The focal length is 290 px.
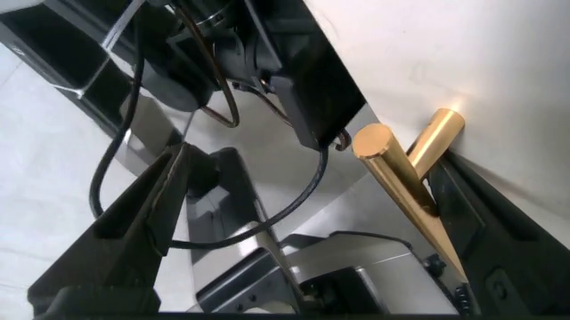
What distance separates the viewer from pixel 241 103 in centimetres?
60.6

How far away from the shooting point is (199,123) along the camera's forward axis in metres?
0.614

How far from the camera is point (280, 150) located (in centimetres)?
70.1

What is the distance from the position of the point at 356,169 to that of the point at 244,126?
34.4 cm

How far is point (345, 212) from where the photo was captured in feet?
2.786

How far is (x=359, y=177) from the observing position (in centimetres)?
82.0

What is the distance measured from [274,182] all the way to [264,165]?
67 mm

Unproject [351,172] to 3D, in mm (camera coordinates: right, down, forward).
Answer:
(181, 39, 799)

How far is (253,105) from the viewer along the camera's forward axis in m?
0.612

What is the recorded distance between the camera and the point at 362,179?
830 millimetres

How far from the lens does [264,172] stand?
732mm

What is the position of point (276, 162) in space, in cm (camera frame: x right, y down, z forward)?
(-2.1, 0.9, 72.0)
